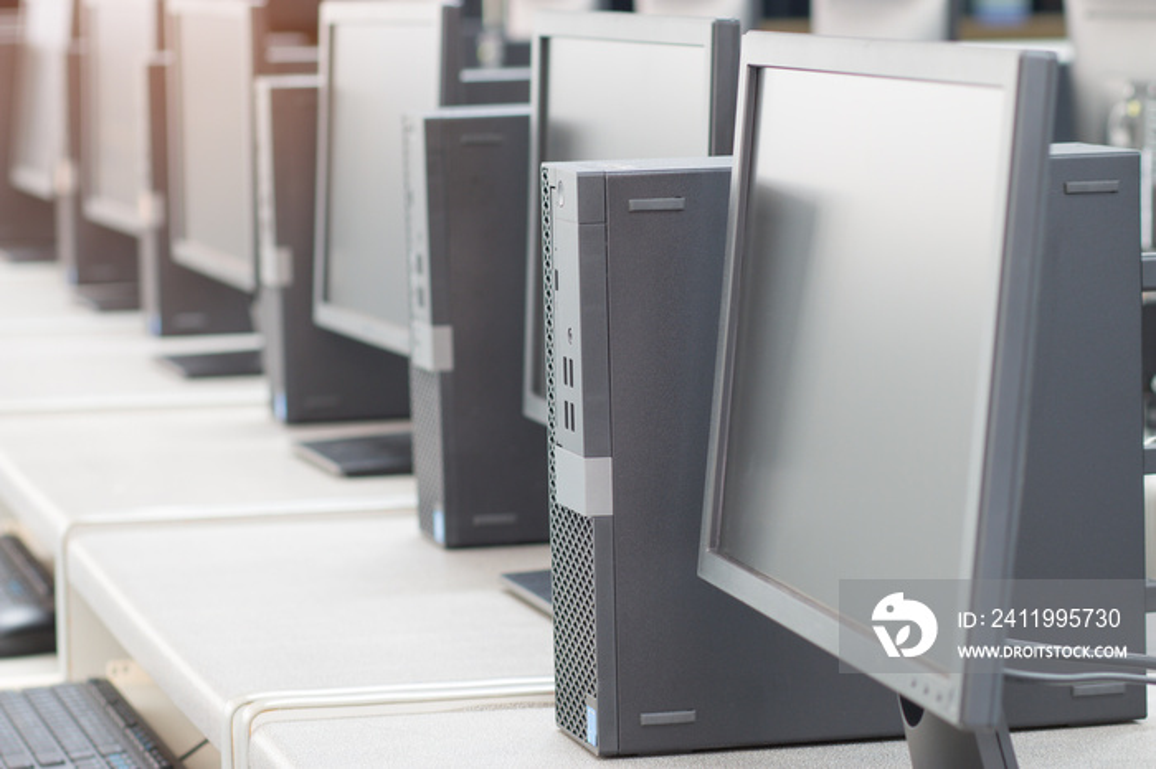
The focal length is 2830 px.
What depth does the camera see the ventilation grille on tower at (565,551) at? (in m) Just the number.
1.4

Which lies at the greater depth: the desktop computer tower at (656,464) or the monitor stand at (360,454)?
monitor stand

Give an estimate of the distance between the computer monitor at (882,355) and the desktop computer tower at (656,464). (in m) Just the number.
0.2

How much is the distance from the monitor stand at (360,454) to the ventilation grille on tower at (565,551)? (in m) Just the number.
0.7

What depth does the camera see the computer monitor at (882,355) at? (in m) Just the number.
1.2

